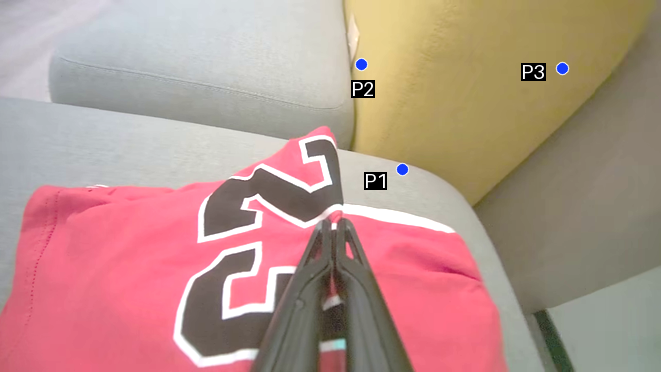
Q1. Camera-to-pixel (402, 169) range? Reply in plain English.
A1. I'd say 39.7 centimeters.

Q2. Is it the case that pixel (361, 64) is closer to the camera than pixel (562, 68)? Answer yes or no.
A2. no

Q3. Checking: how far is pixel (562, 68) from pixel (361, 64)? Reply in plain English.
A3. I'd say 35.7 centimeters.

